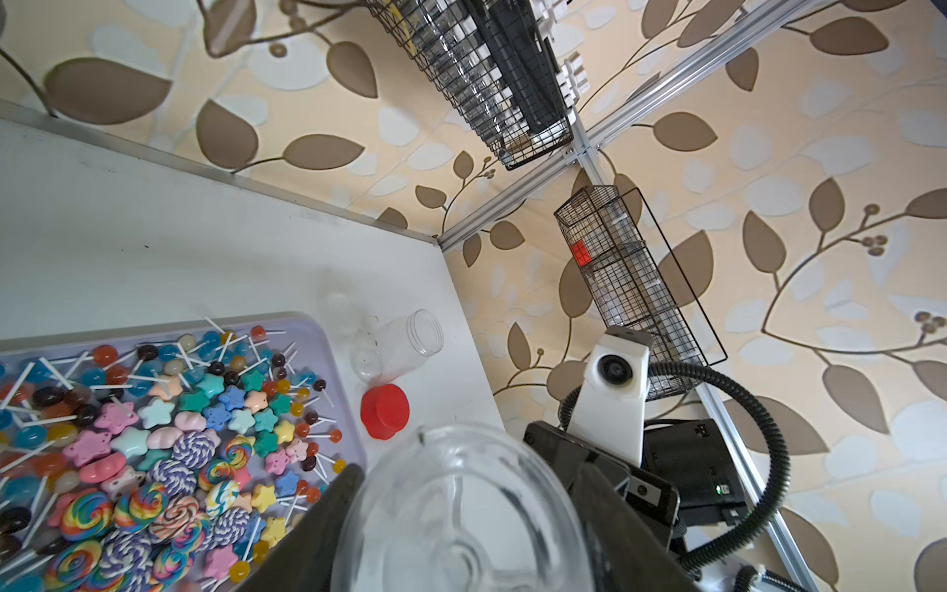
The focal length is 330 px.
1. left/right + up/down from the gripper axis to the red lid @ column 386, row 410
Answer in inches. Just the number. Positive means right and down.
(-4.8, 10.2)
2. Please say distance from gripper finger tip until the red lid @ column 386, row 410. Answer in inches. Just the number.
16.0
